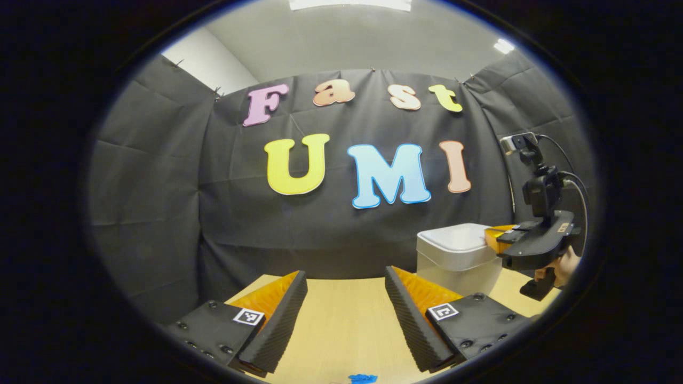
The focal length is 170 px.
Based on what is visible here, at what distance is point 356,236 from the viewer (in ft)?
2.334

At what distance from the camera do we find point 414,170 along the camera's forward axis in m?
0.673

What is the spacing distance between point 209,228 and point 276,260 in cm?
47.9

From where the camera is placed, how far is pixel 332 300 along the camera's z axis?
557 millimetres

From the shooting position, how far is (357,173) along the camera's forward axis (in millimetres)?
707

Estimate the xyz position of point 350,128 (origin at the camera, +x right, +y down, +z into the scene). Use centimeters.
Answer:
(5.5, -35.9, 73.3)

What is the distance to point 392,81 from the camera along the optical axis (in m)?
0.731

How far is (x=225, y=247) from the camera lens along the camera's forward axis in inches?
30.22

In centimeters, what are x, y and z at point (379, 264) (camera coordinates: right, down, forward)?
(18.4, 35.2, 70.2)

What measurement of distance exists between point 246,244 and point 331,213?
486 millimetres

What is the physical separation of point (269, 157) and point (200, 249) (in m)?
0.789

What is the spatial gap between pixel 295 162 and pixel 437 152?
2.200ft

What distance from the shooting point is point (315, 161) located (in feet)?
2.411

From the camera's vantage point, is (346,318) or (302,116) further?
(302,116)

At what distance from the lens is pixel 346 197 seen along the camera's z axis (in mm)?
722

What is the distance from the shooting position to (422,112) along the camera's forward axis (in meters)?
0.700

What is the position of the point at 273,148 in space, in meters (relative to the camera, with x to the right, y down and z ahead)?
(-0.316, -0.265, 0.758)

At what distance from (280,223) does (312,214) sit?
0.165 metres

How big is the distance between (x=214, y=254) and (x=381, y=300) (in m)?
0.947

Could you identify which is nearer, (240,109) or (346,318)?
(346,318)
